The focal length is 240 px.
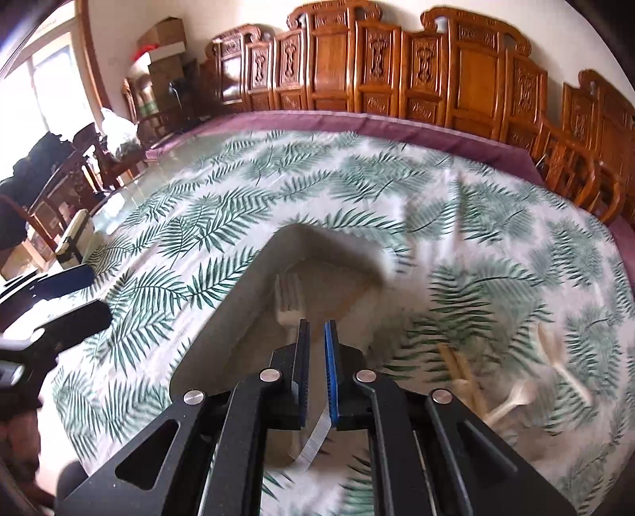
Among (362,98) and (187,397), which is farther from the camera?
(362,98)

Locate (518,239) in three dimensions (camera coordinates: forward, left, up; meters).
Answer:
(0.269, -0.301, 0.042)

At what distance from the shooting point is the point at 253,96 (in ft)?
3.890

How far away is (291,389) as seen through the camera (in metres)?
0.076

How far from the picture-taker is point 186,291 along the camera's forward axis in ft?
0.902

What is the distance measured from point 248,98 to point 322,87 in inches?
20.10

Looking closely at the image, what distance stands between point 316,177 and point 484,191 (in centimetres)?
30.6

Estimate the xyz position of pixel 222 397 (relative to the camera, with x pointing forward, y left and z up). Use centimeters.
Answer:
(7.4, 3.3, -4.6)

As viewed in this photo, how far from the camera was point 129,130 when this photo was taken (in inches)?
43.61

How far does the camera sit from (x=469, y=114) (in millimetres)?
749

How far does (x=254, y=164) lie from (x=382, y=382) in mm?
497

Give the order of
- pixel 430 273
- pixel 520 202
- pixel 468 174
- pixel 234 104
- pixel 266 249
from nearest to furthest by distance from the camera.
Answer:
pixel 266 249
pixel 430 273
pixel 520 202
pixel 468 174
pixel 234 104

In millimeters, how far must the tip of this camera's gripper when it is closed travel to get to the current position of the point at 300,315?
109

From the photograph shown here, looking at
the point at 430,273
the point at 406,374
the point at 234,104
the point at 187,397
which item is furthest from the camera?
the point at 234,104

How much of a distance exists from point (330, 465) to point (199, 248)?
312 millimetres

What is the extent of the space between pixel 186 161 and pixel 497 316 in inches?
29.46

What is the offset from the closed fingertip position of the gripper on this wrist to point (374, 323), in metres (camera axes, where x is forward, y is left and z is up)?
(0.097, -0.054, -0.017)

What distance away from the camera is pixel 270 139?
1.841 feet

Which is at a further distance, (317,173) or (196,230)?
(317,173)

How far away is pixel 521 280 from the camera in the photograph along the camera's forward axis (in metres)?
0.228

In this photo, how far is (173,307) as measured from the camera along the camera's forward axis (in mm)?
262

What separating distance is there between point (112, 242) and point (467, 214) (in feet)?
2.158

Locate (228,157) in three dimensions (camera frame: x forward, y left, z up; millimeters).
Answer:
(525, 214, 269)

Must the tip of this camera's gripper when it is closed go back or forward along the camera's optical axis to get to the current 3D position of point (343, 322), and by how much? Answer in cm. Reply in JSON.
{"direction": "forward", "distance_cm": 10.0}

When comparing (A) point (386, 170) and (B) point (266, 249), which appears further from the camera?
(A) point (386, 170)

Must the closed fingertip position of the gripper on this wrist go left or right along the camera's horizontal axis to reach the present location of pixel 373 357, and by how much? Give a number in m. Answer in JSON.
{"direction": "right", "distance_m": 0.051}

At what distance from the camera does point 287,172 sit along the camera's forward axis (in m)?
0.430
